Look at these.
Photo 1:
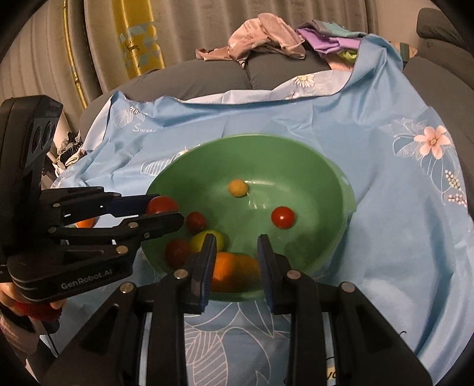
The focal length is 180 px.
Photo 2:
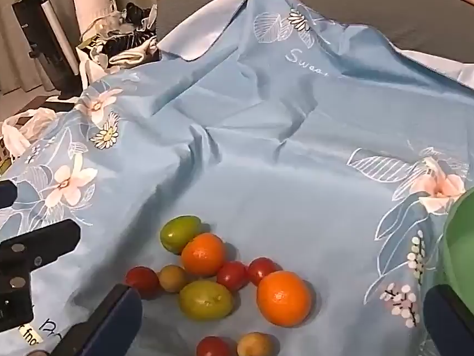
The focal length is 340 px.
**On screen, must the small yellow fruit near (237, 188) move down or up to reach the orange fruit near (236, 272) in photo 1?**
Down.

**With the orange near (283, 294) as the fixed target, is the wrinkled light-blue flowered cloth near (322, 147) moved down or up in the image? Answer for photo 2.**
Down.

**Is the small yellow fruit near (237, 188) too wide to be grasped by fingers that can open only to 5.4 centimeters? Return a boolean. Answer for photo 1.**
False

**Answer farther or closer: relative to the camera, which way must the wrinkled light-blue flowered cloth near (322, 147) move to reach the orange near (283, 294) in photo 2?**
Closer.

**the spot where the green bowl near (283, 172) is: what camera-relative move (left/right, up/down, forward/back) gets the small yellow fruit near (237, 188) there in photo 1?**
6.2 centimeters to the right, 2.1 centimeters up, 1.5 centimeters back.

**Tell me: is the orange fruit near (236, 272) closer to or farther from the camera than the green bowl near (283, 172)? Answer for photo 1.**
Closer.

